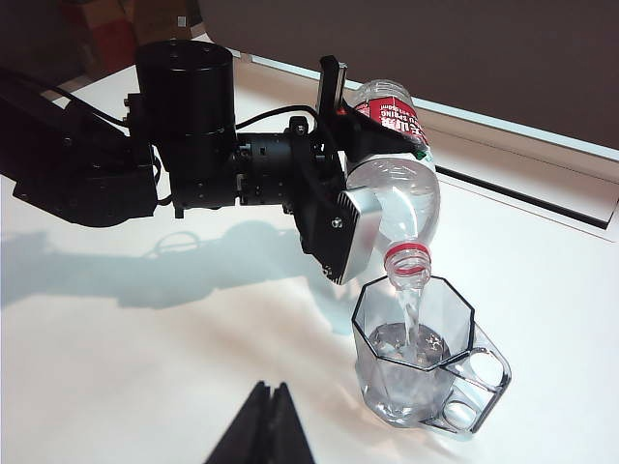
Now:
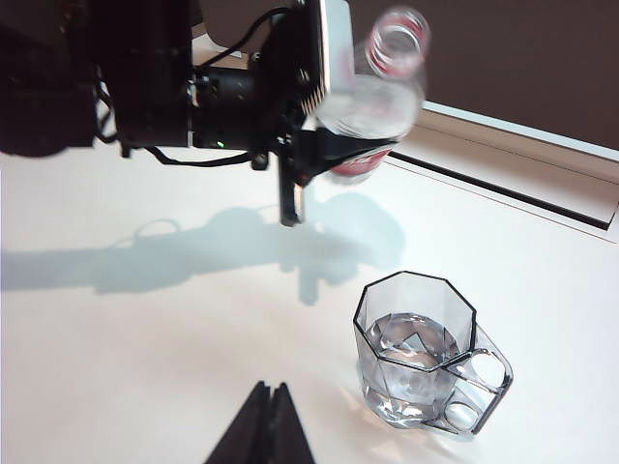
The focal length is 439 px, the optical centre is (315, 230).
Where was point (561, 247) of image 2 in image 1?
[561, 247]
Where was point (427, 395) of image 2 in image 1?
[426, 394]
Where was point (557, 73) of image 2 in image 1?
[558, 73]
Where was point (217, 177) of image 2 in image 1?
hidden
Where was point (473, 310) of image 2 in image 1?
[471, 309]
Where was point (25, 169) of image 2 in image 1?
hidden
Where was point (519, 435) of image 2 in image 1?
[518, 434]
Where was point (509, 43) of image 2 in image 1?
[509, 44]
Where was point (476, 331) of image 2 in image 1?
[474, 330]
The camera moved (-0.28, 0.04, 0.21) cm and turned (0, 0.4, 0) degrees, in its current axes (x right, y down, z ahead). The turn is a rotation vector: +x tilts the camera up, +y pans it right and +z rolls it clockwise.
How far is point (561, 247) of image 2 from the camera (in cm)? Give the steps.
Match in image 1: (561, 247)
Lens distortion: small
Corrected for the turn = (561, 247) rotated by (0, -0.4, 0) degrees = (557, 247)
Shift in x = 557 − 561 = -4 px, too small to triangulate
Depth by eye ≈ 47.4 cm
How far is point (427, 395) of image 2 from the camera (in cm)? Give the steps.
Match in image 1: (426, 394)
Lens distortion: small
Corrected for the turn = (426, 394) rotated by (0, -0.4, 0) degrees = (423, 394)
Shift in x = 423 − 427 = -4 px, too small to triangulate
Depth by eye ≈ 30.9 cm
